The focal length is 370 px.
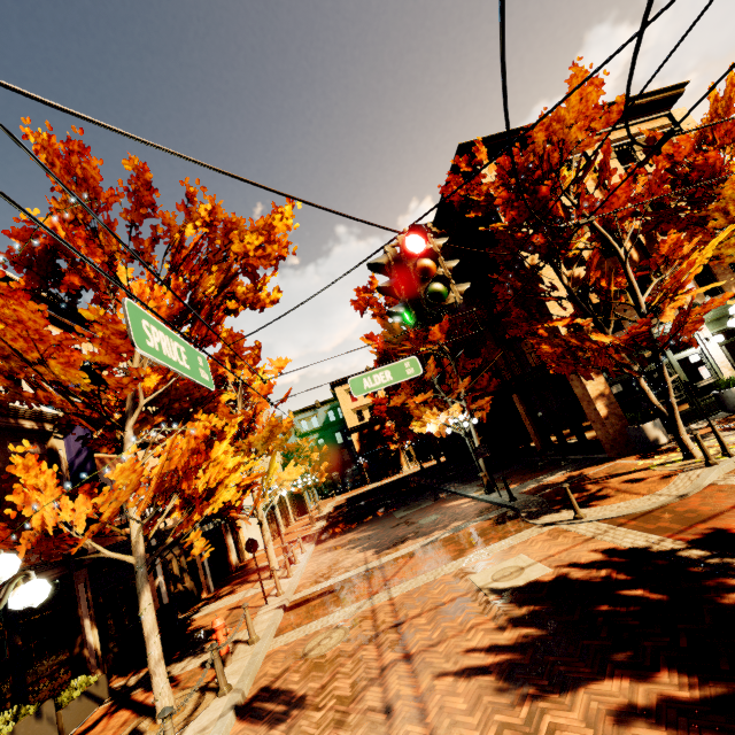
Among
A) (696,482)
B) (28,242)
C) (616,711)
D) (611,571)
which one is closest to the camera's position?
(616,711)

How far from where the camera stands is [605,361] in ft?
36.3

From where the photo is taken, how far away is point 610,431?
1326cm

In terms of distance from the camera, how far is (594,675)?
4.23 meters

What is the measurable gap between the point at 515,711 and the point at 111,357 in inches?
307

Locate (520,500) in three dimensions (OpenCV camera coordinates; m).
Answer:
(5.18, 4.48, 12.41)

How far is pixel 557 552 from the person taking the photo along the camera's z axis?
7742mm

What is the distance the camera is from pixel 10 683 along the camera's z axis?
743 cm

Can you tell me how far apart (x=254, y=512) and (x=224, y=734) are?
31.7 feet

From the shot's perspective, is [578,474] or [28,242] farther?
[578,474]

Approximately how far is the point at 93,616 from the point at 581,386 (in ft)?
55.2

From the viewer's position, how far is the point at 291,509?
36531 millimetres

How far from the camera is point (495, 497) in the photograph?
14125 millimetres

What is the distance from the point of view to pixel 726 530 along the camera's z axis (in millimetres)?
6180

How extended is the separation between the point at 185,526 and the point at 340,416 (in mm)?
55841

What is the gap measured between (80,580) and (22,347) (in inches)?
273

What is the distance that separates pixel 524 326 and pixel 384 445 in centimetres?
4134

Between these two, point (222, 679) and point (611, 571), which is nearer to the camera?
point (611, 571)

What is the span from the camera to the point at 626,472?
11.1 m

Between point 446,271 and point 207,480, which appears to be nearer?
point 446,271

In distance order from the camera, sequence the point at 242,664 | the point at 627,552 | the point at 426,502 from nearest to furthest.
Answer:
the point at 627,552
the point at 242,664
the point at 426,502

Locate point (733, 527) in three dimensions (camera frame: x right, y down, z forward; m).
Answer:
(6.14, 2.69, 6.17)

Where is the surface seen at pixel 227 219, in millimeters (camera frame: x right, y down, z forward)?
(-3316, -3507, 8734)
